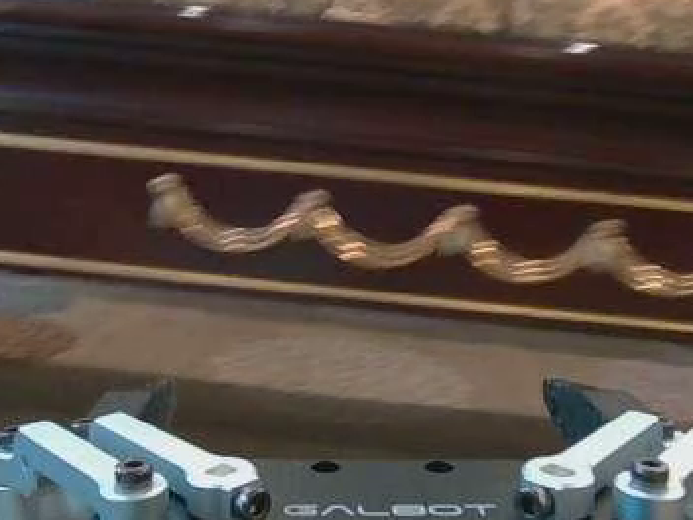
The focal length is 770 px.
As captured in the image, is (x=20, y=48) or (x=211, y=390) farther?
(x=211, y=390)

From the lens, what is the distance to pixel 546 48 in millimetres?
521

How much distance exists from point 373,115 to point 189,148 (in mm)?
135

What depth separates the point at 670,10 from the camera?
89.76 inches

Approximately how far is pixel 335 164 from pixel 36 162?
22.2 cm

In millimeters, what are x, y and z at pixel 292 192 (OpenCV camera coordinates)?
(-40, -50, 567)

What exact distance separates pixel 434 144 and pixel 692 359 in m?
1.31

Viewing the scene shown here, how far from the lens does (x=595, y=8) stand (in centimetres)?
228.6

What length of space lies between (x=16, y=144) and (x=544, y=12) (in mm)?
2044

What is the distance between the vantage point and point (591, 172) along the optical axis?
554 millimetres

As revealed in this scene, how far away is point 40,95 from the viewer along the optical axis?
548 millimetres

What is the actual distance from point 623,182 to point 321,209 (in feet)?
0.71

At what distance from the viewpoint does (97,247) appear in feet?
1.90

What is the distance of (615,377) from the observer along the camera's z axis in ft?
4.89

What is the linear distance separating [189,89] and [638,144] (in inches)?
12.65

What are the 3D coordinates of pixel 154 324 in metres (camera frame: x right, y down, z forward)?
(-0.385, 0.127, 1.543)

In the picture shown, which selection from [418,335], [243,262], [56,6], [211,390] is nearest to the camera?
[56,6]

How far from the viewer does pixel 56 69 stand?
542 millimetres

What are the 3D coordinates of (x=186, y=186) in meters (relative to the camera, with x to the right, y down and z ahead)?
(-0.119, -0.055, 0.567)

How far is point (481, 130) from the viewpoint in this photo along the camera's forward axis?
1.796 feet

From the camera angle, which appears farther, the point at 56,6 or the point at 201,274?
the point at 201,274

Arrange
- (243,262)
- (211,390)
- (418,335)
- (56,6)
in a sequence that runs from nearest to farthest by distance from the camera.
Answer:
1. (56,6)
2. (243,262)
3. (211,390)
4. (418,335)

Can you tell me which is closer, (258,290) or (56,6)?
(56,6)
